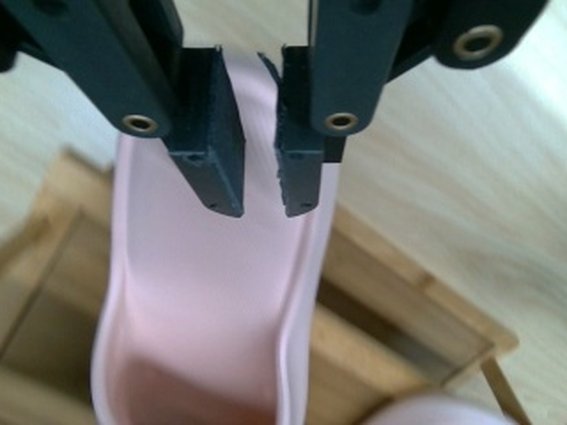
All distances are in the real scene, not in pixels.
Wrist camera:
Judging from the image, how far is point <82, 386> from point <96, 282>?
8.7 centimetres.

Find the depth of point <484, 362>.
45.7 centimetres.

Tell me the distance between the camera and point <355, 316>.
44.1 centimetres.

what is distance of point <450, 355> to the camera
46.0 centimetres.

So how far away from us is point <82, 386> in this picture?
24.9 centimetres.

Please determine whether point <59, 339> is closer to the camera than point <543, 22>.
Yes.

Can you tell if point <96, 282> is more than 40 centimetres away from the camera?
No.

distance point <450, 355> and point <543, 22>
36.4 centimetres.

